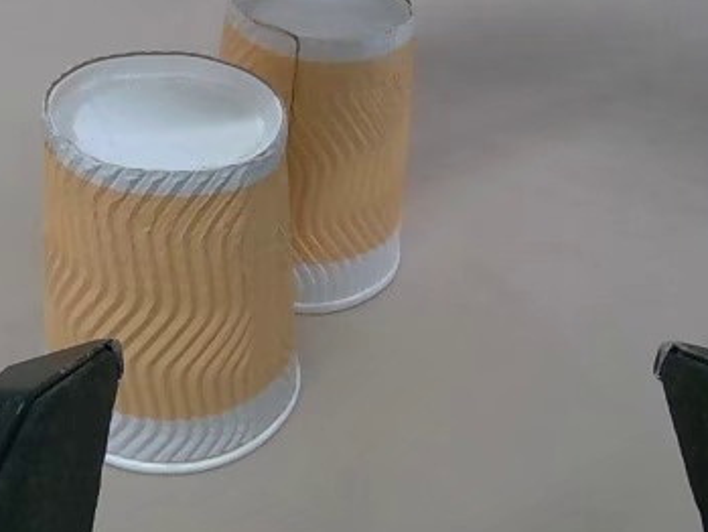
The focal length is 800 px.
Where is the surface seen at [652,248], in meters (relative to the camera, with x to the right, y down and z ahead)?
(0.108, -0.006, 0.296)

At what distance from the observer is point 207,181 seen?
0.16 m

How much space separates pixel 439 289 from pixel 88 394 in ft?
0.62

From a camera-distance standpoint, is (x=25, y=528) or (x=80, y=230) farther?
(x=80, y=230)

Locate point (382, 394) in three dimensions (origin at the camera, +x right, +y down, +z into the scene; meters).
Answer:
(0.008, 0.037, 0.228)

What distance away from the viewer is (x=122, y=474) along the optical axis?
0.646 feet

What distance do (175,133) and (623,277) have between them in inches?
6.95

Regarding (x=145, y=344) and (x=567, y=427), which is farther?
(x=567, y=427)

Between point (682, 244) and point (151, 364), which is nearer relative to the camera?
point (151, 364)

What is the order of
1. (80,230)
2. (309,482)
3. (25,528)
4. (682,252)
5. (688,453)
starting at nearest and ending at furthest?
1. (25,528)
2. (688,453)
3. (80,230)
4. (309,482)
5. (682,252)

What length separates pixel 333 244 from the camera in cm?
23.5

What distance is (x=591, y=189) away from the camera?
0.32 m

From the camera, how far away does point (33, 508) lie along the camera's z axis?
7.0 cm

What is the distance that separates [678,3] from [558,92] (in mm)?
164

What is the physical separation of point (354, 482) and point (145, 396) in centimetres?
5.8

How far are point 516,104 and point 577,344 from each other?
0.15 metres

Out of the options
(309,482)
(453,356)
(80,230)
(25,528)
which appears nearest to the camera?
(25,528)

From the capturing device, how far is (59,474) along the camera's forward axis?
77 millimetres

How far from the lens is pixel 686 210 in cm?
31.9

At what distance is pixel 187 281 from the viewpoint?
17.0 cm

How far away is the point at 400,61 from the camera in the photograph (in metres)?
0.22

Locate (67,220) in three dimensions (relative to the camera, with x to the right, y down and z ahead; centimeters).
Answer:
(-6.0, -1.0, 16.6)

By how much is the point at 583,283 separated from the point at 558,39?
0.20 meters
